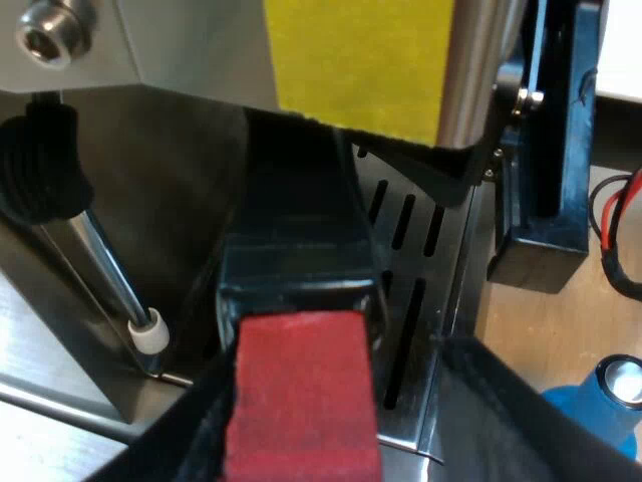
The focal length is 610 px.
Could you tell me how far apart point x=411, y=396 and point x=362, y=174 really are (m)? 0.12
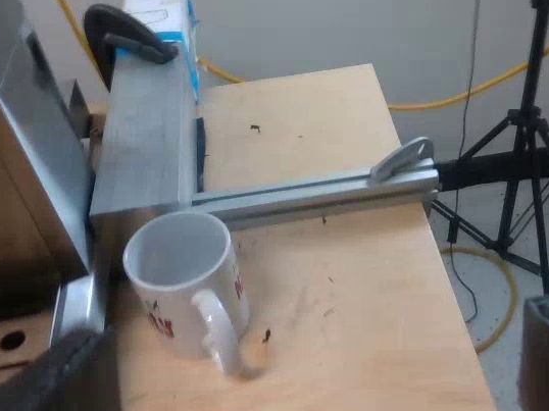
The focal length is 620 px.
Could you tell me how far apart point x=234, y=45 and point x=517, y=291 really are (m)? 0.88
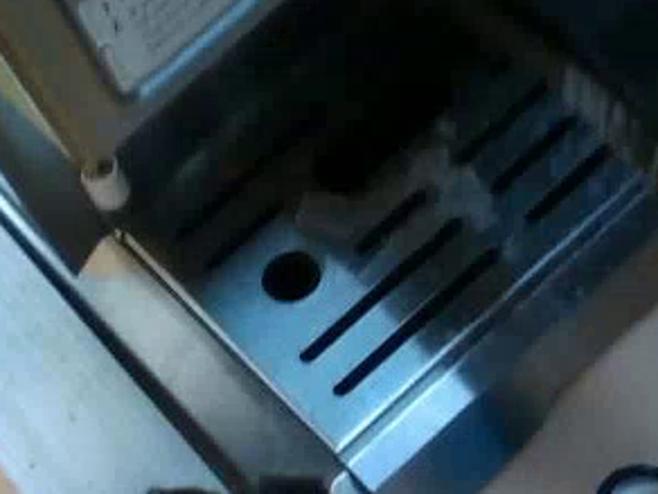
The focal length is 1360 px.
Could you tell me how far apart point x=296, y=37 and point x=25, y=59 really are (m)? 0.24
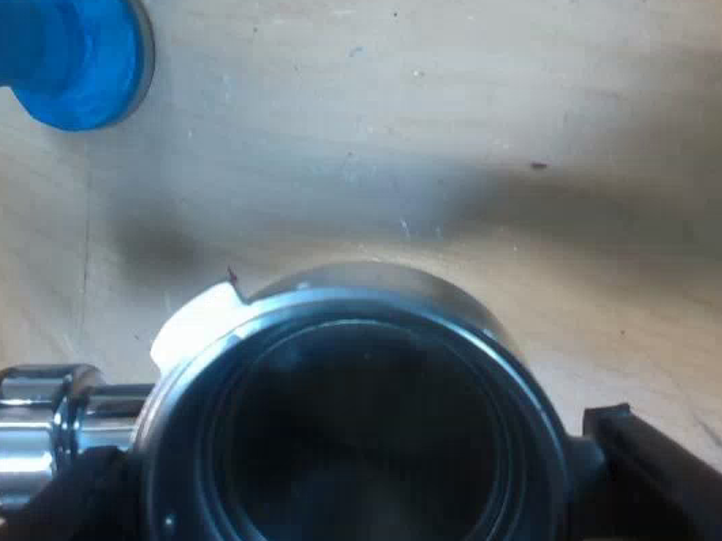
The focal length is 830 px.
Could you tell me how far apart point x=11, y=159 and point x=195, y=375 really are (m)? 0.22
